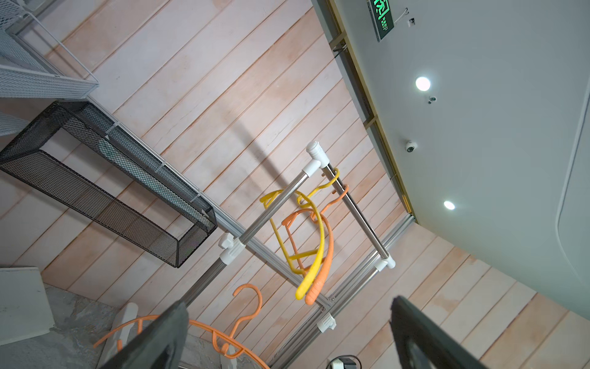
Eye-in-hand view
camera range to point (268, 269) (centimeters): 77.7
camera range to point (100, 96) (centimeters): 42.9
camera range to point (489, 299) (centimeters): 68.0
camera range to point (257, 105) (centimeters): 57.5
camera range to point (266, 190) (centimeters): 67.0
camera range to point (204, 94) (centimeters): 51.0
